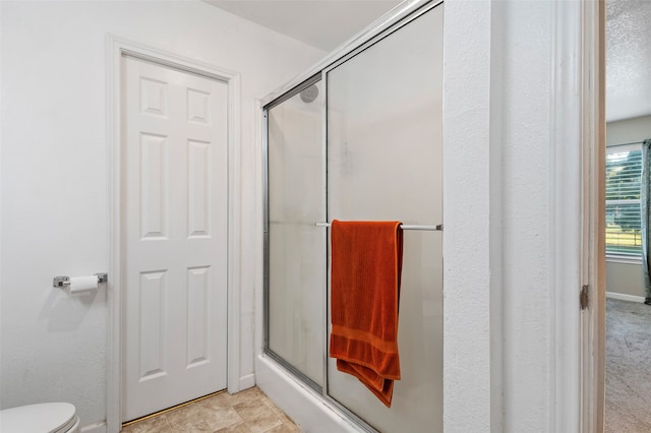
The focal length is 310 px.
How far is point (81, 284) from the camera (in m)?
1.468
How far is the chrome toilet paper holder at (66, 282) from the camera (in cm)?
145.0
